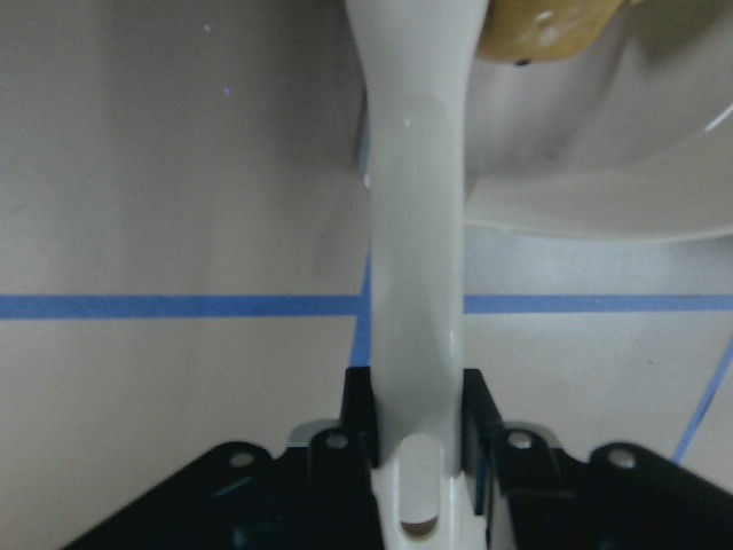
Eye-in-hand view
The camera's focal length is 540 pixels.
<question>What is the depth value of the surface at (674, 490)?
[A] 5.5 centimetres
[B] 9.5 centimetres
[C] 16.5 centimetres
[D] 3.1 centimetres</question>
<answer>B</answer>
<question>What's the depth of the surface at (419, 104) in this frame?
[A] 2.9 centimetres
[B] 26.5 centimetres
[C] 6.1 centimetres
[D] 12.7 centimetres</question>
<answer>D</answer>
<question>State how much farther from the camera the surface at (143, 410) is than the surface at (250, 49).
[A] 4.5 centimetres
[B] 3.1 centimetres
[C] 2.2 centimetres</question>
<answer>A</answer>
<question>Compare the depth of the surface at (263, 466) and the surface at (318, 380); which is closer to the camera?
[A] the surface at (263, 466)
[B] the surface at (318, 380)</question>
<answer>A</answer>
